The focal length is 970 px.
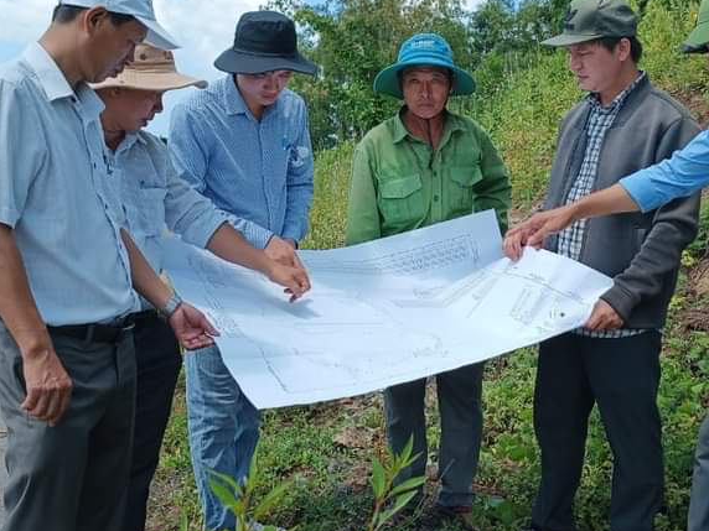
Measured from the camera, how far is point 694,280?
636cm

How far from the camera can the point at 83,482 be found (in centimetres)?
266

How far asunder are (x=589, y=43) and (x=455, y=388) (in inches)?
59.7

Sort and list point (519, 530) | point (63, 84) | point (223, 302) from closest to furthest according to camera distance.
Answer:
point (63, 84), point (223, 302), point (519, 530)

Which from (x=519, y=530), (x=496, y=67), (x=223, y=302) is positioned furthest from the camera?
(x=496, y=67)

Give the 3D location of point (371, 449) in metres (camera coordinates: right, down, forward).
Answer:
(0.09, 0.93, 4.89)

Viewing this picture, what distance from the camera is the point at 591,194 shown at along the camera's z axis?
10.6 ft

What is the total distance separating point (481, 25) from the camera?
29684 mm

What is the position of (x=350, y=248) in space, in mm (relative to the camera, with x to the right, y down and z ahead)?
(-14, -64, 3539)

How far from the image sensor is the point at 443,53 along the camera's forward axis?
11.9ft

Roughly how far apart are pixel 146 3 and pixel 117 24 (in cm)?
9

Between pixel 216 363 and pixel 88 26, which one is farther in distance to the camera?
pixel 216 363

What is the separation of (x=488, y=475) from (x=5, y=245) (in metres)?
2.74

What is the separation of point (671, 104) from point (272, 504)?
7.15 feet

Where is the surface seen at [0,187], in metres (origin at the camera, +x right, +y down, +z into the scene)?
(-0.80, -0.18, 2.23)

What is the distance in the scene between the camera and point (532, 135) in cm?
1151

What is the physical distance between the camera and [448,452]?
404cm

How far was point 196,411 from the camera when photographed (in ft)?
12.1

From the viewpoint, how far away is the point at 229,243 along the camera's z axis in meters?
3.32

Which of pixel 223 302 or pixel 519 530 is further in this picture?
pixel 519 530

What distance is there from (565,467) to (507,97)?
12.0m

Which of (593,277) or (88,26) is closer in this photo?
(88,26)

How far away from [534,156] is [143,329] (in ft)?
26.5
